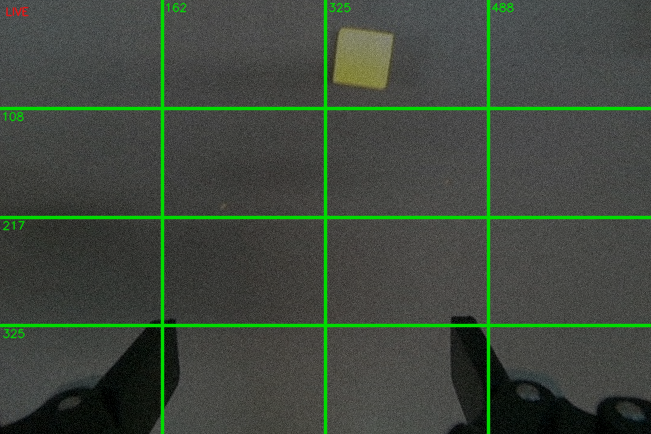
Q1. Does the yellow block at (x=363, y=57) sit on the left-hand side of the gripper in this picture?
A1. no

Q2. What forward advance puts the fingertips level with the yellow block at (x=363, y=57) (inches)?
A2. 11.1

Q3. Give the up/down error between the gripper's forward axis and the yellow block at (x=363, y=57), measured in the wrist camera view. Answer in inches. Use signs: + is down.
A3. -4.7

